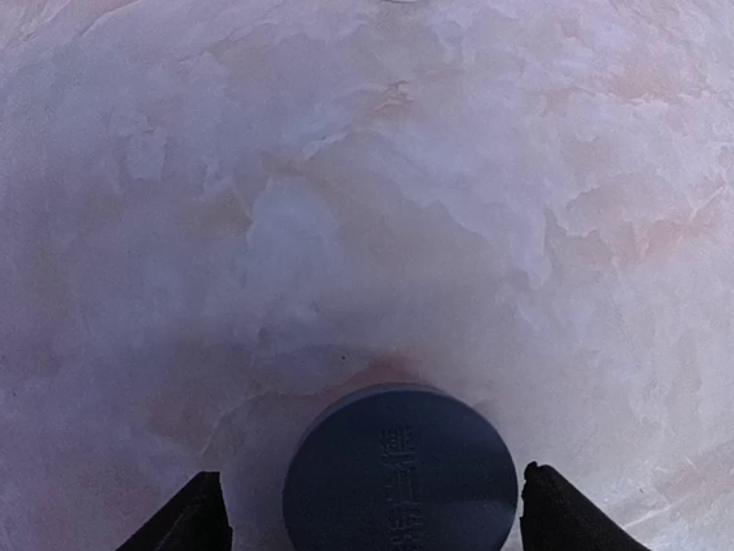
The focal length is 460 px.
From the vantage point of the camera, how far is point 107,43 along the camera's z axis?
0.13 meters

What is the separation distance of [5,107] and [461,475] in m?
0.18

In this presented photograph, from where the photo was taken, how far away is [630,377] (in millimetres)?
112

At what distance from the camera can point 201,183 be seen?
0.12 meters

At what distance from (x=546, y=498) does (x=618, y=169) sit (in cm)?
9.8

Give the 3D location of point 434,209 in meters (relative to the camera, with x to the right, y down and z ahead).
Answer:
(0.018, -0.017, 0.119)

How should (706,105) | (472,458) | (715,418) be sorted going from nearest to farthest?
(472,458)
(715,418)
(706,105)

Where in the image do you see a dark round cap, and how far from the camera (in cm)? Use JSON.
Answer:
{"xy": [400, 483], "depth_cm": 8.7}

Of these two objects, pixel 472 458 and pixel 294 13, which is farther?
pixel 294 13

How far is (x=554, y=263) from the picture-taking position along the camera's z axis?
11.7 centimetres

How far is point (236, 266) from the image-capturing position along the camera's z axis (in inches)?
4.49

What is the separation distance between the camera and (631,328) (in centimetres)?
11.5

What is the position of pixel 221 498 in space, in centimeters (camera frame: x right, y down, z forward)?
(-3.4, 5.2, 9.3)

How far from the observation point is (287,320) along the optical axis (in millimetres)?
112

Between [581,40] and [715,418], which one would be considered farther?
[581,40]

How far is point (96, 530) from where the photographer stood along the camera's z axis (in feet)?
0.32

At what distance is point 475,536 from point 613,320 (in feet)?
0.23
